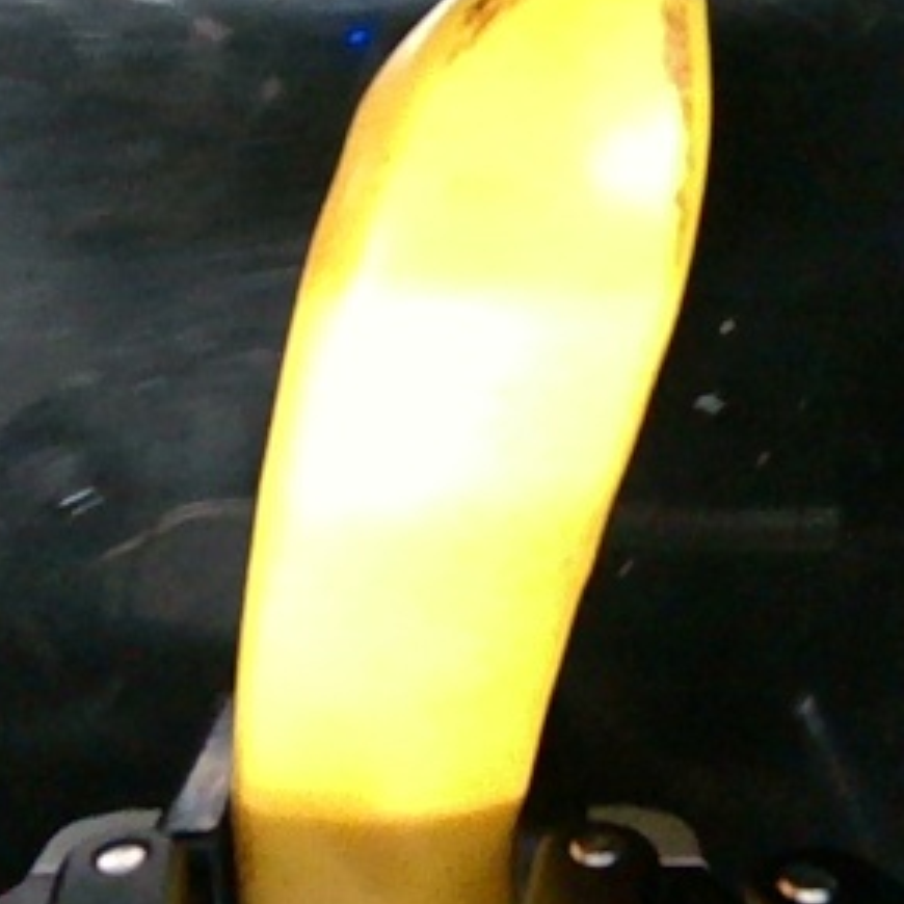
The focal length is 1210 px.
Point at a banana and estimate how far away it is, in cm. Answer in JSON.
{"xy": [503, 244], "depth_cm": 10.6}
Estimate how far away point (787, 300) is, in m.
0.167
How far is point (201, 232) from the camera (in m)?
0.157
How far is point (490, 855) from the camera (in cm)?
12.2
